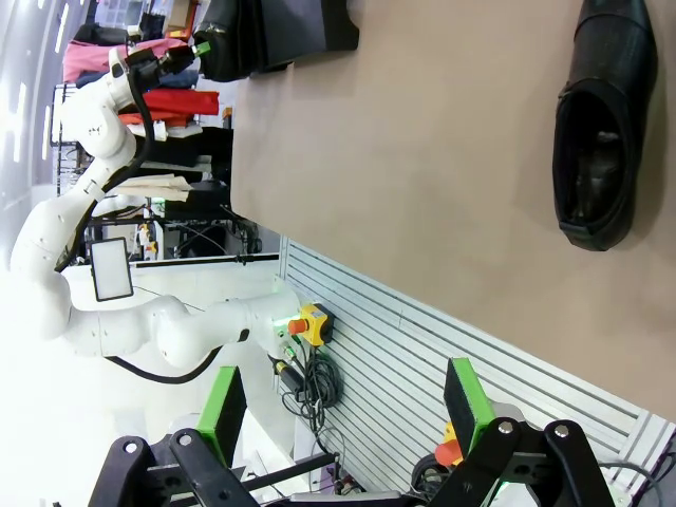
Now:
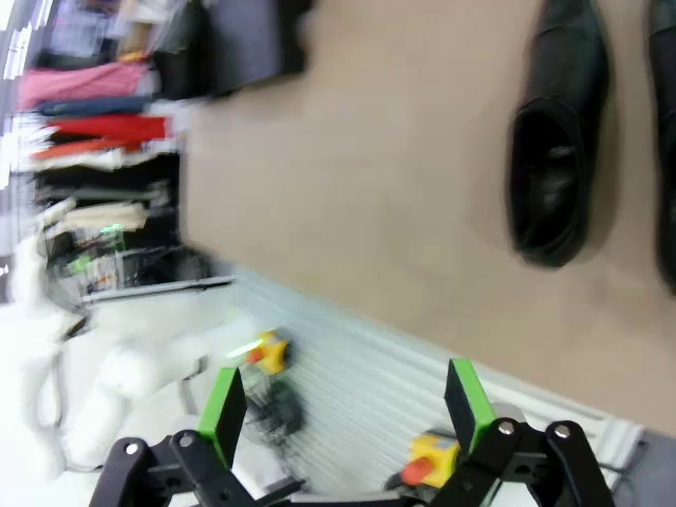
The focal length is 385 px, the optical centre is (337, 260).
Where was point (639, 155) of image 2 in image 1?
out of view
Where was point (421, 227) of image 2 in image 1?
[469, 205]
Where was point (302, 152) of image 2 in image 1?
[352, 127]
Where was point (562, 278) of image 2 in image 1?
[606, 264]
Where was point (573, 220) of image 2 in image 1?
[619, 204]
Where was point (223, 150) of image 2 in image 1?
[272, 123]
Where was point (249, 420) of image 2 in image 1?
[290, 391]
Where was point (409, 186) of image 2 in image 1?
[458, 163]
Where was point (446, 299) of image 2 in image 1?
[491, 278]
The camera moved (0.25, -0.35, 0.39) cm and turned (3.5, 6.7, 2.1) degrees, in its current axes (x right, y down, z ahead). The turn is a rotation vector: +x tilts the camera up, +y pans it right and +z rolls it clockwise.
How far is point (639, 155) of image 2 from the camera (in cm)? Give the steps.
In image 1: out of view, so can't triangulate
Depth ≈ 25.6 cm
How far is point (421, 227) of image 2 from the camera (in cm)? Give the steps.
In image 1: (469, 205)
Lens distortion: too large to triangulate
Depth ≈ 44.9 cm
